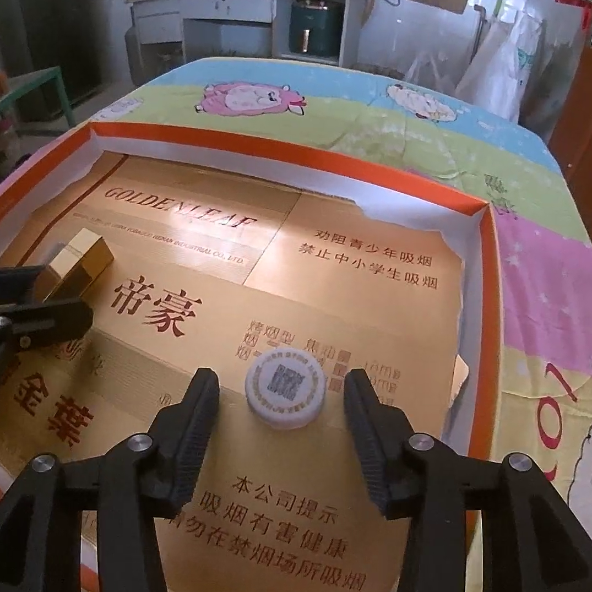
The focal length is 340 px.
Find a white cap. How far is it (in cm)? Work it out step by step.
Location: (285, 383)
Edge pixels: (285, 346), (285, 428)
Size in pixels = 428 - 346 = 82 px
Real size ≈ 3.0 cm
Depth = focal length × real size / size in pixels = 340 × 3.0 / 82 = 12.4 cm
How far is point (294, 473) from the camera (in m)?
0.111
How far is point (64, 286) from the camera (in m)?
0.142
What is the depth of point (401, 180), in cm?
17.7
